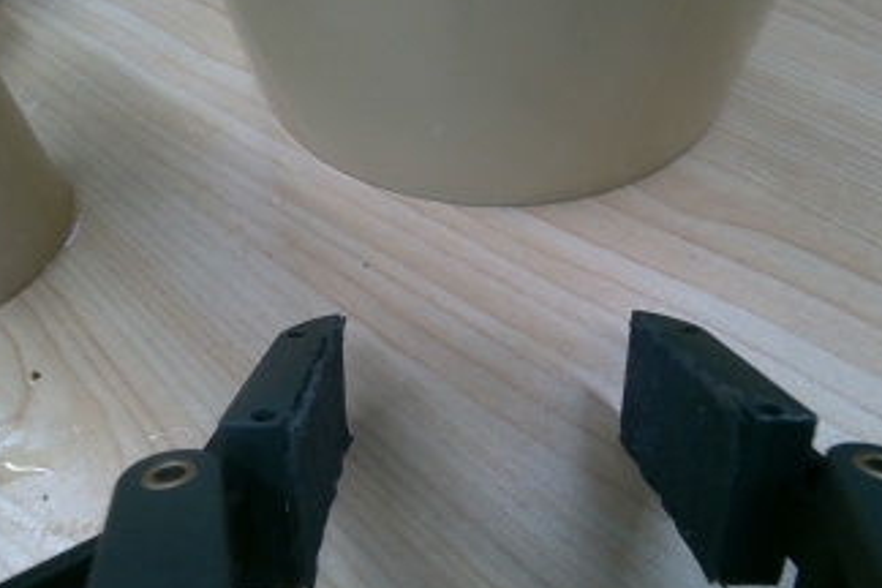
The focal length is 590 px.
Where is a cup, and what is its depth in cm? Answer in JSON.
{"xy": [480, 96], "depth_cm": 11.2}
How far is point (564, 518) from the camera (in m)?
0.102
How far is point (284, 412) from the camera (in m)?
0.066
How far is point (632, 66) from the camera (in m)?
0.110
